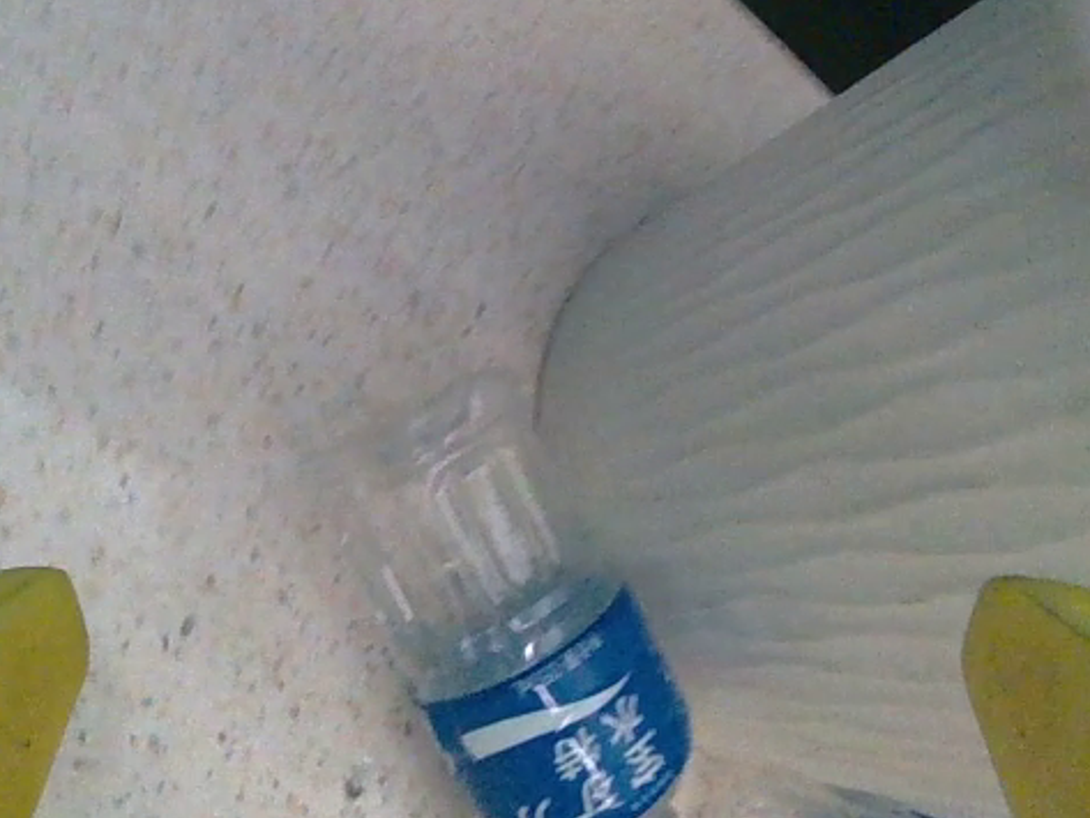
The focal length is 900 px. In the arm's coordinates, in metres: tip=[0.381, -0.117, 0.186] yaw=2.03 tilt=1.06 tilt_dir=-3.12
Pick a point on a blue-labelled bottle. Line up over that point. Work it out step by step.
Blue-labelled bottle: at (505, 627)
Spot straight below the gripper: (105, 667)
Error right in the image: about 0.081 m
Error up in the image: about 0.010 m
Image right, in the arm's axes = (cos(yaw), sin(yaw)) = (cos(2.03), sin(2.03)) = (-0.443, 0.896)
Image up, in the arm's axes = (-sin(yaw), cos(yaw)) = (-0.896, -0.443)
Move = error right * image right + error up * image up = 0.081 * (-0.443, 0.896) + 0.010 * (-0.896, -0.443) = (-0.045, 0.068) m
New position = tip + move = (0.381, -0.117) + (-0.045, 0.068) = (0.336, -0.049) m
Length of the move = sqrt((-0.045)^2 + 0.068^2) = 0.082 m
Lined up before the move (within 0.02 m)? 0.082 >= 0.02, so no
